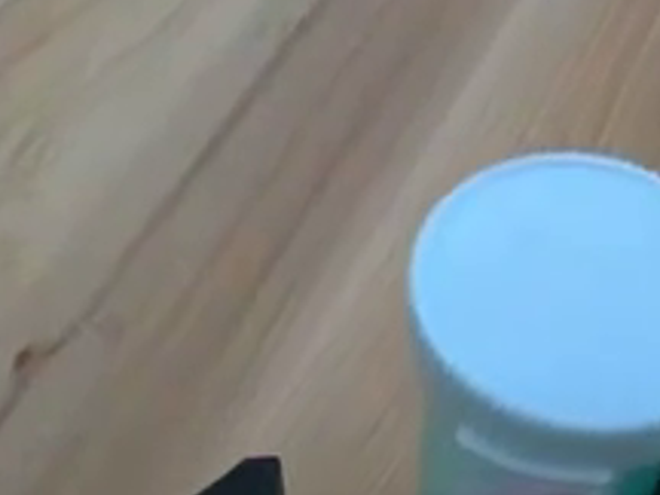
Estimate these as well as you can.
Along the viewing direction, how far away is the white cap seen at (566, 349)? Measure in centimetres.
From the lens, the white cap seen at (566, 349) is about 7.2 centimetres away.
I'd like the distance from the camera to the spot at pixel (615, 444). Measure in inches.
Looking through the camera, the spot at pixel (615, 444) is about 2.7 inches away.
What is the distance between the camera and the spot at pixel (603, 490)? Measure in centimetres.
In camera coordinates, the spot at pixel (603, 490) has a depth of 7.6 centimetres.
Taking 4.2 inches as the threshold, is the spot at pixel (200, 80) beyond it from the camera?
yes
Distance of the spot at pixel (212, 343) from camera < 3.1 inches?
no
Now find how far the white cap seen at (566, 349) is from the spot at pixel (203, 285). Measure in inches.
The segment joining the spot at pixel (203, 285) and the white cap seen at (566, 349) has a length of 3.5 inches.
